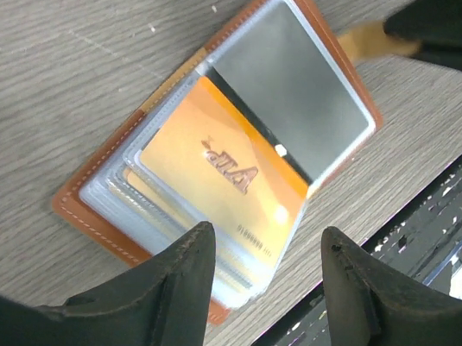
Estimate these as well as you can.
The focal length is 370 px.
Q1. Find the distance between the brown card holder at x=67, y=204 and the camera. I need it in centimetres.
A1. approx. 15.6 cm

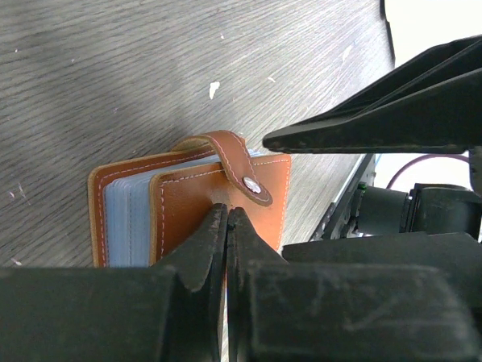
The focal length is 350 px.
Q2. Find the distance between the brown card holder at x=242, y=182 and the camera. I need it in centimetres.
A2. approx. 14.9 cm

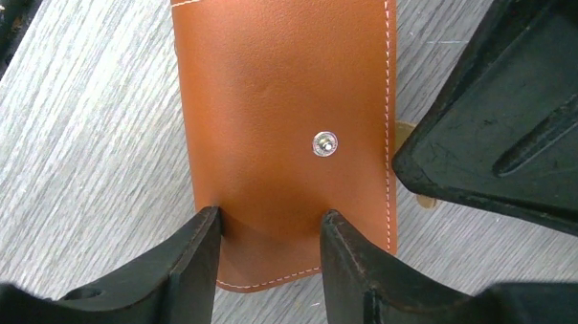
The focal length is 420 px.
Q3. Find the distance between the brown card holder at x=285, y=38 and the camera. I need it in centimetres.
A3. approx. 12.4 cm

